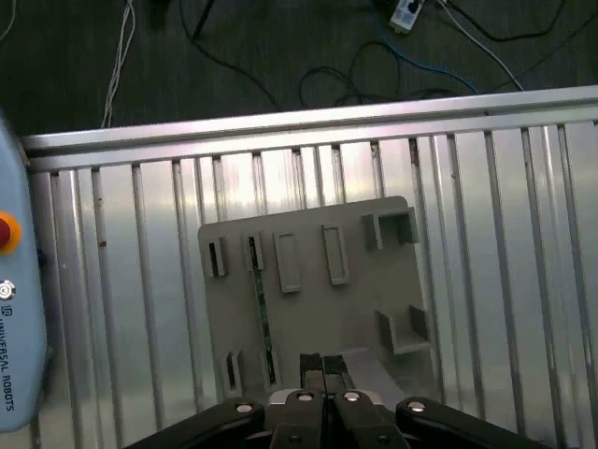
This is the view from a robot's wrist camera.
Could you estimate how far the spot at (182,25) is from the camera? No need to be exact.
47in from the camera.
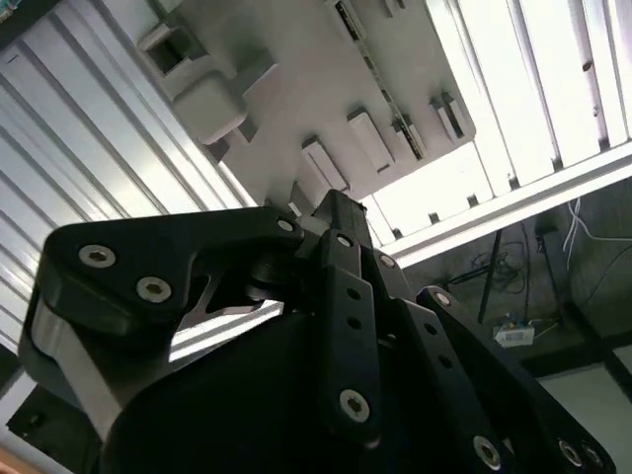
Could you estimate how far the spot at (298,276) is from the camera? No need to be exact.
5in from the camera.
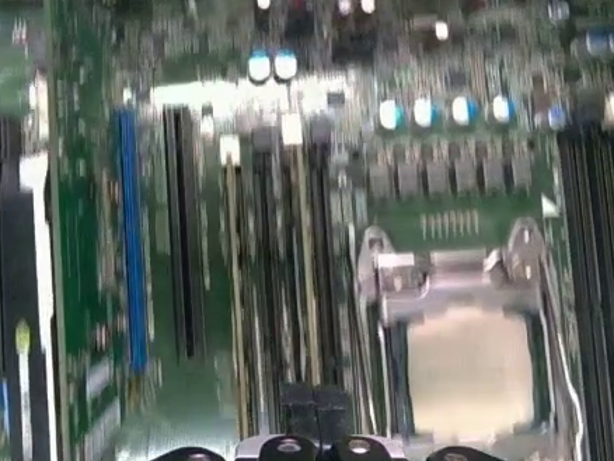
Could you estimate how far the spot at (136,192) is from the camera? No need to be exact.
8in from the camera.
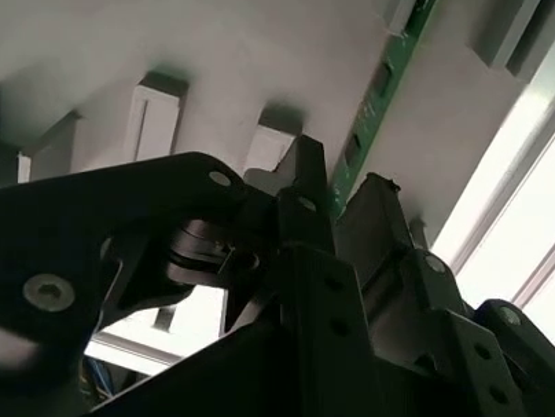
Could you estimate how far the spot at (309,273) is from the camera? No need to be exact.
4in from the camera.
